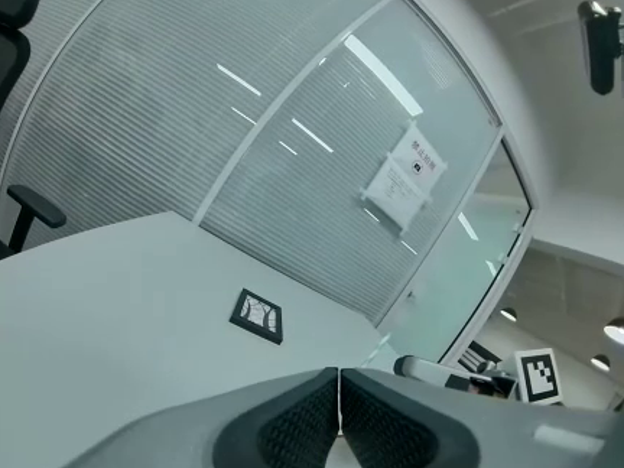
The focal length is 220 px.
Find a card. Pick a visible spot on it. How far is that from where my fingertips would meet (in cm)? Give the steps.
Where the fingertips would meet: pixel (353, 364), depth ≈ 11.0 cm
Card: pixel (256, 315), depth ≈ 45.0 cm
Forward = object depth − fingertip depth = 45.0 − 11.0 = 34.0 cm
Right of the fingertips ≈ -18.5 cm
Down from the fingertips ≈ 5.8 cm
Total distance = √(forward² + right² + down²) = √(34.0² + (-18.5)² + 5.8²) = 39.1 cm
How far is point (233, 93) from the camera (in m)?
0.681
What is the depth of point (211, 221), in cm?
81.1
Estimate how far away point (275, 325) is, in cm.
46.2
